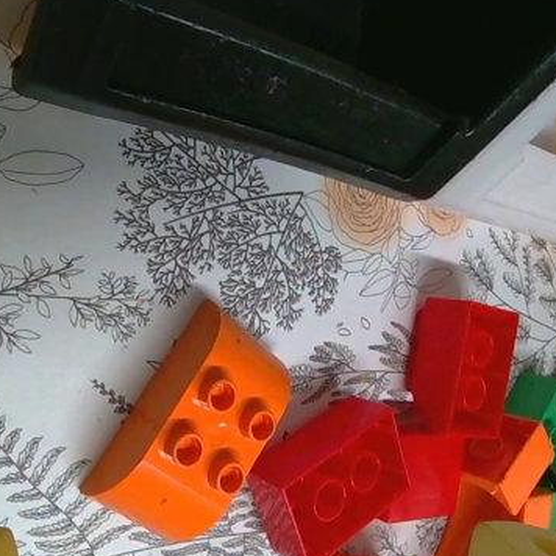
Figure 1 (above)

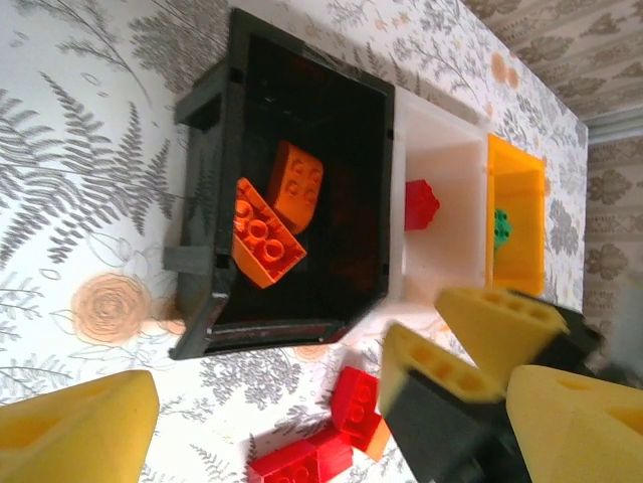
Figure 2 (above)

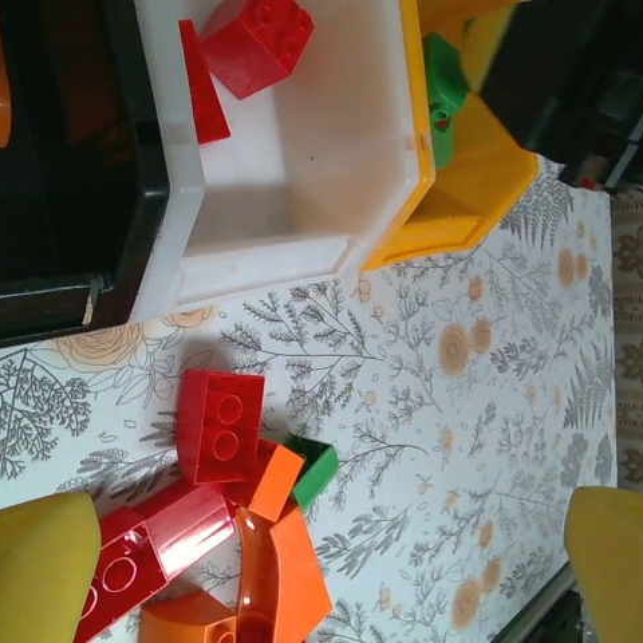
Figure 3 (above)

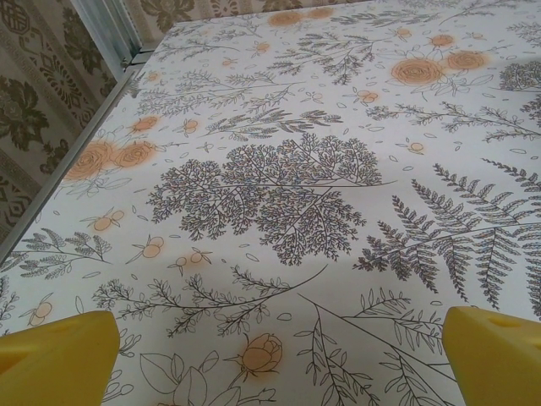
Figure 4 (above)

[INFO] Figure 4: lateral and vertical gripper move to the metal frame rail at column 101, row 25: 21.3 centimeters to the left, then 9.3 centimeters up.
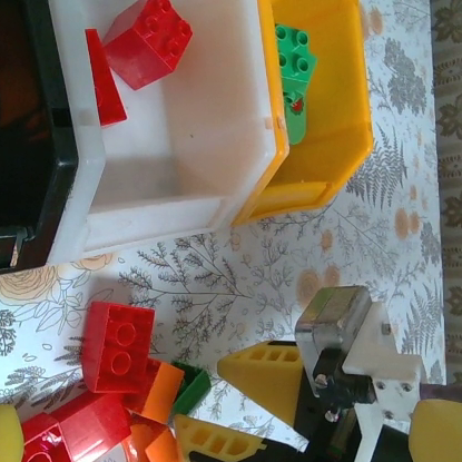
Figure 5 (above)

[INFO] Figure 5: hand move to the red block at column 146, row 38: 3.5 centimeters to the left, then 7.9 centimeters up, then 18.8 centimeters forward.
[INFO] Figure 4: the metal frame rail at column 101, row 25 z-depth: 39.8 centimeters.
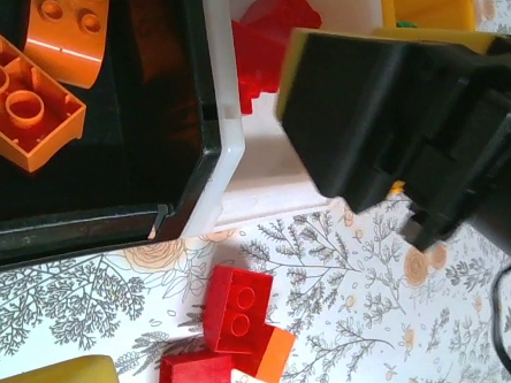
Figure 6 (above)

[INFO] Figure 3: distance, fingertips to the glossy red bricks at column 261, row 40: 19.8 centimeters.
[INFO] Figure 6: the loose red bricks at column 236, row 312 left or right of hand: Left.
